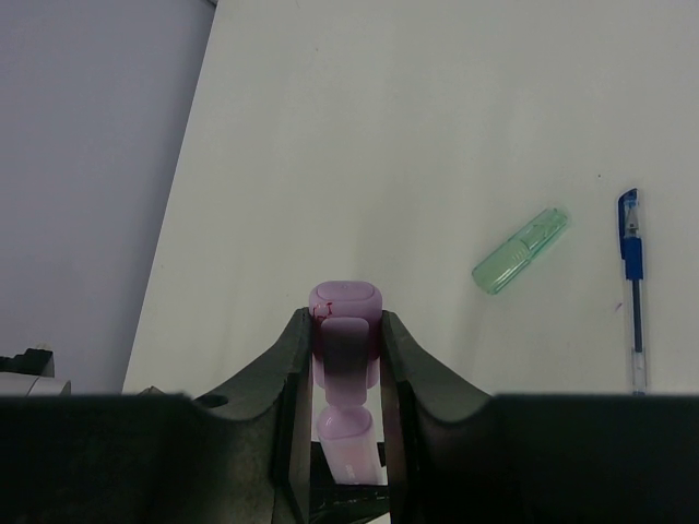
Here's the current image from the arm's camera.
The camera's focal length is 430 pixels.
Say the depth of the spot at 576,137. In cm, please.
About 33.8 centimeters

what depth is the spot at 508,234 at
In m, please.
About 0.354 meters

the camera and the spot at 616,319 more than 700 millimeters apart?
No

